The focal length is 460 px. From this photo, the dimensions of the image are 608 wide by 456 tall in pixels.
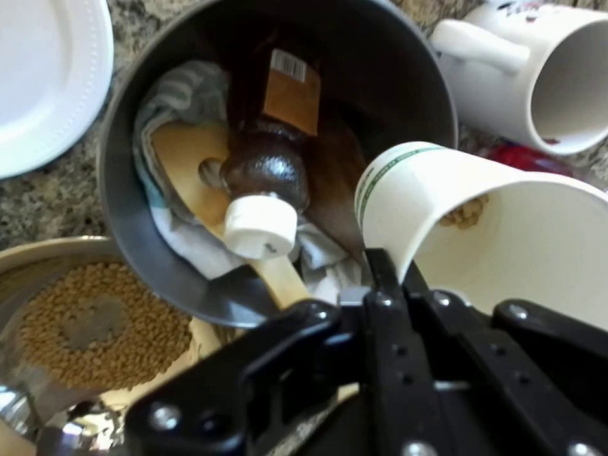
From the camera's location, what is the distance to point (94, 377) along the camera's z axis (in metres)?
0.408

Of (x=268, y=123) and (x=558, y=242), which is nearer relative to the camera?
(x=558, y=242)

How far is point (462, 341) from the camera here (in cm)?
10.2

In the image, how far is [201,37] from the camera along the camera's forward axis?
25.8cm

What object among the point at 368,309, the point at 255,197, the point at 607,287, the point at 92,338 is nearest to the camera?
the point at 368,309

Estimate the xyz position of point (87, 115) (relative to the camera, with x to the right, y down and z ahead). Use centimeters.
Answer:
(-14.5, -7.5, 31.0)

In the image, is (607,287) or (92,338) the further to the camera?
(92,338)

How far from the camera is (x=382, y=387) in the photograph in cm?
8.6

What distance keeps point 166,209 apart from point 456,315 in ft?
0.695

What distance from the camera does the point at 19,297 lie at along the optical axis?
13.47 inches

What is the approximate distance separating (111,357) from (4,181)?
17.1 cm

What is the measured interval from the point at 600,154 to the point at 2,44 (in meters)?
0.516

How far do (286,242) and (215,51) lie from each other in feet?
0.413

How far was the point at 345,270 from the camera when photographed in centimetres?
31.4

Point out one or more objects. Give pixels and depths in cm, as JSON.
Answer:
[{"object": "brown bottle", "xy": [270, 168], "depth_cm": 25.8}]

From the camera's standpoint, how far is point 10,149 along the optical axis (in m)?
0.310

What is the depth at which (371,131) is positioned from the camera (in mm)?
331

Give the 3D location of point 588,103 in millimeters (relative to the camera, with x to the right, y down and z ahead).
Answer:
(204, -89, 336)
